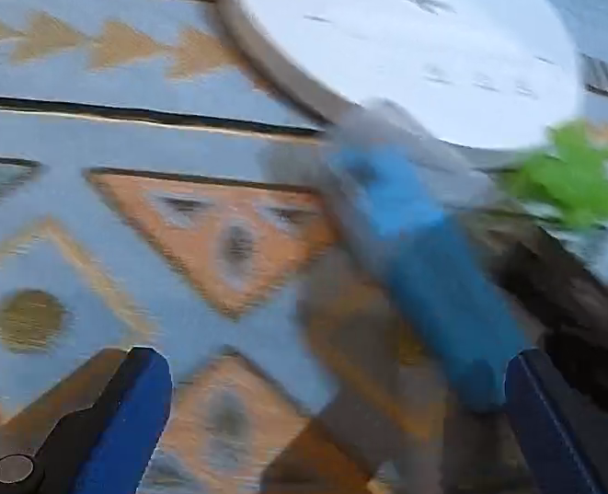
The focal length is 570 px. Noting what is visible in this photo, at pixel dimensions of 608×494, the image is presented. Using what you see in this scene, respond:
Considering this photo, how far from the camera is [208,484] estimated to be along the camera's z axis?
0.118 metres

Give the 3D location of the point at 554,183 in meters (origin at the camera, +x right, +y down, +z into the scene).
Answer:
(0.086, -0.021, 0.180)

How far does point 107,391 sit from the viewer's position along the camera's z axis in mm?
98

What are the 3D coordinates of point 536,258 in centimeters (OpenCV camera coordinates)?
(7.5, 0.5, 17.1)

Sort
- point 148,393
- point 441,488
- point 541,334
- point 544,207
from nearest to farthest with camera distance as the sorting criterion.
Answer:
1. point 148,393
2. point 441,488
3. point 541,334
4. point 544,207

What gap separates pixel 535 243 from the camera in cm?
17.6

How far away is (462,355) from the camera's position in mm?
139

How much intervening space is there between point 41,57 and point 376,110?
4.17 inches

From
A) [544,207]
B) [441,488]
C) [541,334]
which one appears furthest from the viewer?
[544,207]

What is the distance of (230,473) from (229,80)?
11.7 cm

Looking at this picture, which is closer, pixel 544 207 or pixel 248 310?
pixel 248 310

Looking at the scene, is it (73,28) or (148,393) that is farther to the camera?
(73,28)

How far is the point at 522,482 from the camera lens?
139mm

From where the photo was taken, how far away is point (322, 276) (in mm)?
151

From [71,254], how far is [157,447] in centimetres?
5.2

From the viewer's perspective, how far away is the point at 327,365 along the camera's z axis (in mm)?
140

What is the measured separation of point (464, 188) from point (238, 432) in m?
0.105

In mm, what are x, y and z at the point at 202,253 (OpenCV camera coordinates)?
(-26, 2, 144)

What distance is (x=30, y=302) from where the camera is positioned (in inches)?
4.89

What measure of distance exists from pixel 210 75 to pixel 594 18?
0.236m

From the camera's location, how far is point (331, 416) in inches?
5.28

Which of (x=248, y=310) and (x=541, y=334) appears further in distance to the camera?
(x=541, y=334)

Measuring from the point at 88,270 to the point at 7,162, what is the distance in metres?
0.040
